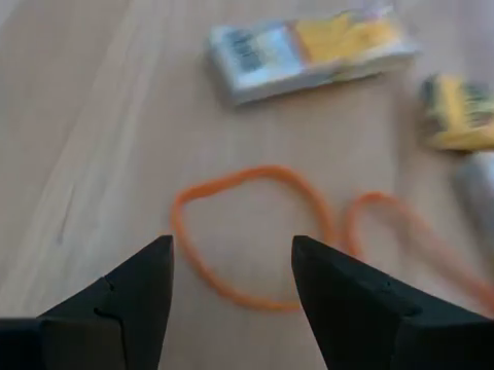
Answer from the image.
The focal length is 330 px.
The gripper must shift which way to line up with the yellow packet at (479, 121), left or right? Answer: Right.
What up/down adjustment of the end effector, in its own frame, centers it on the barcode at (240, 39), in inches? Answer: Up 2.6 inches.
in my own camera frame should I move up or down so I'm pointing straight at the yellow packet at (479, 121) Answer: Up.
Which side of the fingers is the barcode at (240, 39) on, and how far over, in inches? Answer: Right 0.2 inches.
